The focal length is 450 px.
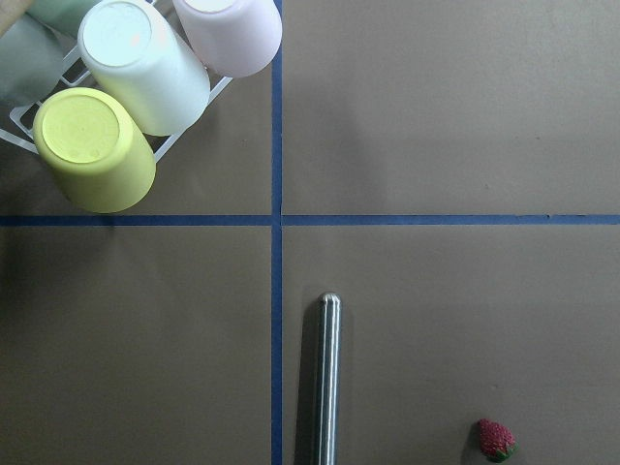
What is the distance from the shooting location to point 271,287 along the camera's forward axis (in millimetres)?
423

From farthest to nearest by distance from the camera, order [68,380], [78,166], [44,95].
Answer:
[68,380] → [44,95] → [78,166]

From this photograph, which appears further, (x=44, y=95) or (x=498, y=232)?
(x=498, y=232)

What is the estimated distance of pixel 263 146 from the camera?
0.434 metres

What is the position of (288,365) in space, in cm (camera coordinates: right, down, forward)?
(-2.1, 12.1, 41.7)

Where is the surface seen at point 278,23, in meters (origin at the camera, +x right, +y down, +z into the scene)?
(-0.025, -0.164, 0.348)

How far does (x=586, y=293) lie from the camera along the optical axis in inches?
17.01

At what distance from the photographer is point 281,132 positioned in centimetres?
43.6

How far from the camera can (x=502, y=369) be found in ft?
1.389

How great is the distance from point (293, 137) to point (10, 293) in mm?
301

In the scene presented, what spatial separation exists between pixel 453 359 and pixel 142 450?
29.7 centimetres

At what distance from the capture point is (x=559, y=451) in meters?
0.418

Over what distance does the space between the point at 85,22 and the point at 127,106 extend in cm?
5.5

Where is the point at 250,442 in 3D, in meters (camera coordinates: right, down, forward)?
(-0.055, 0.189, 0.410)

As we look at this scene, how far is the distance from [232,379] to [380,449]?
150 mm

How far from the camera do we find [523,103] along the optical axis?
1.464 ft

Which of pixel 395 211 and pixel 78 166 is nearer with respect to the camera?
pixel 78 166

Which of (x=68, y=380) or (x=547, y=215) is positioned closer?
(x=68, y=380)

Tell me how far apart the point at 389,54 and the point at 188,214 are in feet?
0.826

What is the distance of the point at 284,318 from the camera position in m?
0.421

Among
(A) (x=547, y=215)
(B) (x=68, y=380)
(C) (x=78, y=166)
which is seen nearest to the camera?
(C) (x=78, y=166)

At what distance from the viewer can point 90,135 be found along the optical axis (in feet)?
0.896

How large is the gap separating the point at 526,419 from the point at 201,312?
1.050ft
